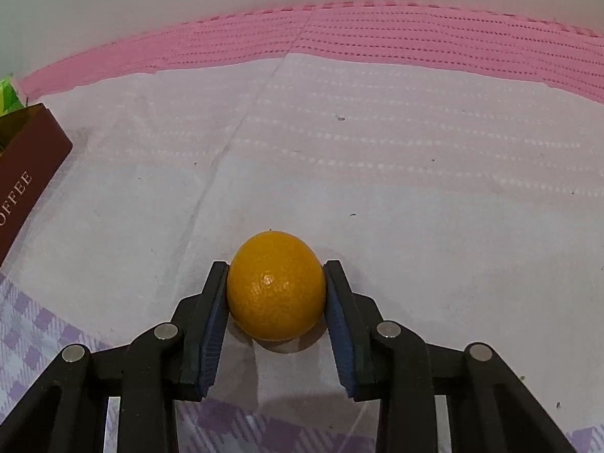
2 centimetres: is the loose orange wider than that? Return a boolean.

true

Is the checked cloth nearer to the camera than the loose orange, or the other way round?

the loose orange

Give me the direct distance from the checked cloth at pixel (x=432, y=175) to the loose orange at pixel (x=276, y=304). Report lengths in cm.

Somewhere around 10.7 centimetres.

